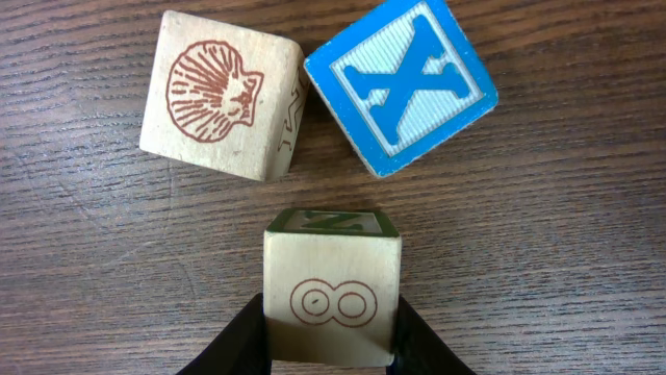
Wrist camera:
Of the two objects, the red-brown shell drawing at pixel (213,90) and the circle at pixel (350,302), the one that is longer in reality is the red-brown shell drawing.
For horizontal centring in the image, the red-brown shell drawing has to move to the right.
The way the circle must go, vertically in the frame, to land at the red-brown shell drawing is up.
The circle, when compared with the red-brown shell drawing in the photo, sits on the right.
